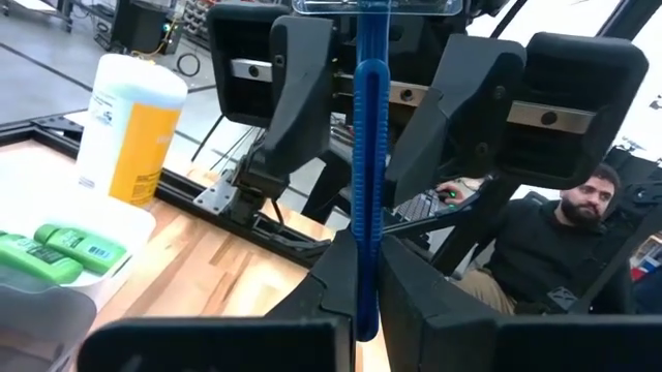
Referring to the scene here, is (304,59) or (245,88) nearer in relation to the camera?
(304,59)

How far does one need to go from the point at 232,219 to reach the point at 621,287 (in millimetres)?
1434

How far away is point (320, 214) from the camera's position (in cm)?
89.0

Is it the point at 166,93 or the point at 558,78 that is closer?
the point at 558,78

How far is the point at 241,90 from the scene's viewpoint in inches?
7.37

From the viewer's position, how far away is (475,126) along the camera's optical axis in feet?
0.457

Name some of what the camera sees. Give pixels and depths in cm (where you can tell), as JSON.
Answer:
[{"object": "person", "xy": [569, 238]}, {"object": "slim dark-blue razor", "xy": [368, 155], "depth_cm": 9.2}]

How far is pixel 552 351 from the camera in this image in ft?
0.116

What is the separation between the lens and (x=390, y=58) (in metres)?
0.157

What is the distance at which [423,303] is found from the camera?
63mm

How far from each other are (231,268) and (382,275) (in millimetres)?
476

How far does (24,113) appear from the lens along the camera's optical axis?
6.734ft

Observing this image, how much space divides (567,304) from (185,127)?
9.503 feet

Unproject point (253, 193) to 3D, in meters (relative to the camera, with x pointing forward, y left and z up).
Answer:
(0.586, 0.140, -0.008)

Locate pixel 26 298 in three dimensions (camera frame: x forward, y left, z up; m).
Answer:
(0.289, 0.268, -0.095)

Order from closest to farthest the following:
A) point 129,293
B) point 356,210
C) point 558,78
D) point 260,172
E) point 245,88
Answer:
point 356,210, point 558,78, point 245,88, point 129,293, point 260,172

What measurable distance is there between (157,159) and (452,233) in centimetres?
48.0

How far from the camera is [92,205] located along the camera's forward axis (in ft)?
1.329
